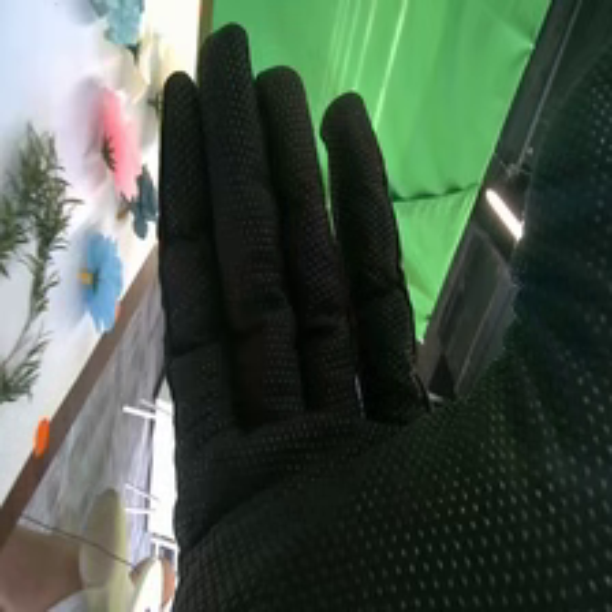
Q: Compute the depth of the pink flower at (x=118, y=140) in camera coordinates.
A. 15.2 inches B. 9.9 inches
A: B
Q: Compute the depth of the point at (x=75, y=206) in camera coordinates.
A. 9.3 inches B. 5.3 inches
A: A
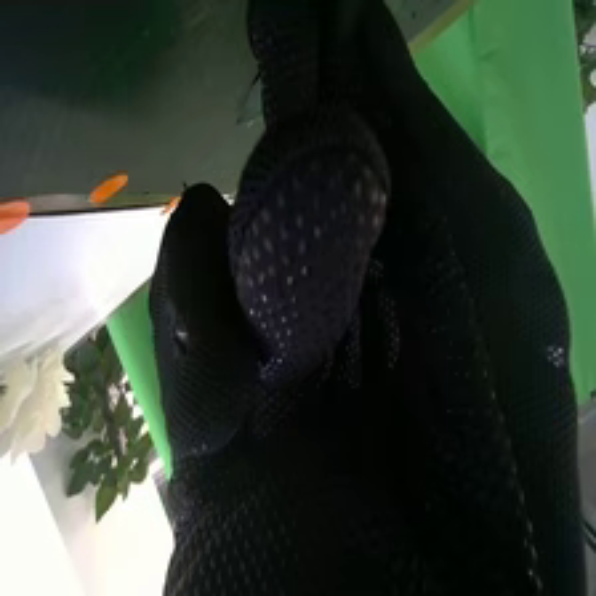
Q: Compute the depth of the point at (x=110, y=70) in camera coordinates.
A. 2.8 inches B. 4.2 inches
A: A
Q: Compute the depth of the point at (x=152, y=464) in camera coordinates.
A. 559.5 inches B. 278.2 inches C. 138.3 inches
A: C
